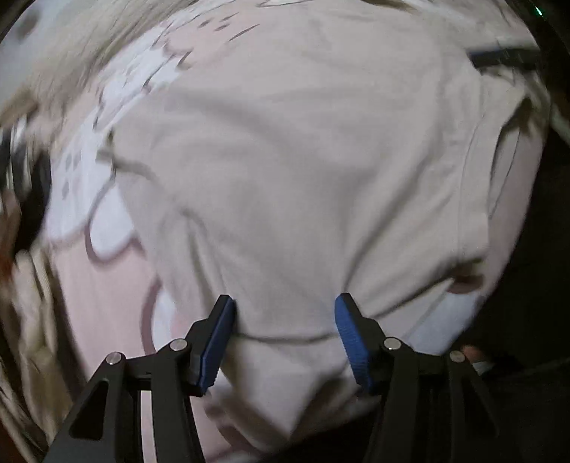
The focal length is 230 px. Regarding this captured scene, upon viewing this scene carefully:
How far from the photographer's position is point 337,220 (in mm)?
129

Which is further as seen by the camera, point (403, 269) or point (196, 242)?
point (196, 242)

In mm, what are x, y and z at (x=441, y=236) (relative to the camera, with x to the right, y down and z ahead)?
(95, 2, 116)

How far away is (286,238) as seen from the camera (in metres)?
0.13

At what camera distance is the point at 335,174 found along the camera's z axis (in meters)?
0.14

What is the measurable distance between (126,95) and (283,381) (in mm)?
477

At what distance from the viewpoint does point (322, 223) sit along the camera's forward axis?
0.13m

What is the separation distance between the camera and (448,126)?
13.6 cm

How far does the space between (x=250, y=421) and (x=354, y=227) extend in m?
0.13

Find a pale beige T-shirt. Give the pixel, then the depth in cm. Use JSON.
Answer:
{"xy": [303, 165], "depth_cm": 14.1}

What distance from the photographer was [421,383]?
5.9cm

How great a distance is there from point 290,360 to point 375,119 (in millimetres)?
167

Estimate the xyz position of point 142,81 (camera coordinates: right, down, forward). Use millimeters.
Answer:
(-256, -278, 290)

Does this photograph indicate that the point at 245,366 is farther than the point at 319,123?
No

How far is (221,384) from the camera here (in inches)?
4.42

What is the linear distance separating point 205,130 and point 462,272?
8.52 inches

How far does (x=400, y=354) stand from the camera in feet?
0.22

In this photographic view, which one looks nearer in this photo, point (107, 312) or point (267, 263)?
point (267, 263)
